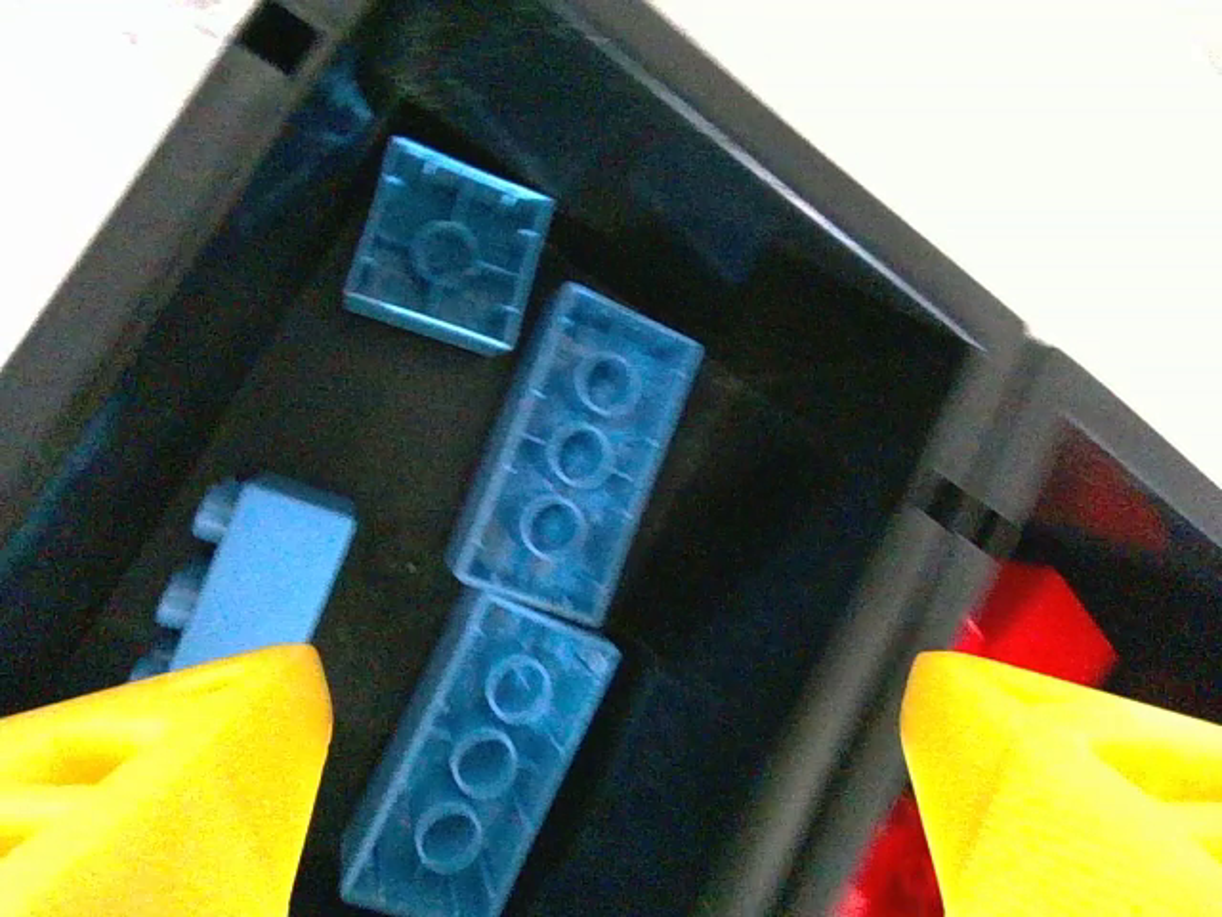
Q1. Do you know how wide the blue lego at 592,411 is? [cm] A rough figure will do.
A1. 4 centimetres

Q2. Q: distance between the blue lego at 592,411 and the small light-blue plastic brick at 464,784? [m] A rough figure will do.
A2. 0.08 metres

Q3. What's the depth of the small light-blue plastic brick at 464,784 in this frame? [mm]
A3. 147 millimetres

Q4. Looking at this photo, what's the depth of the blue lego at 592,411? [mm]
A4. 160 millimetres

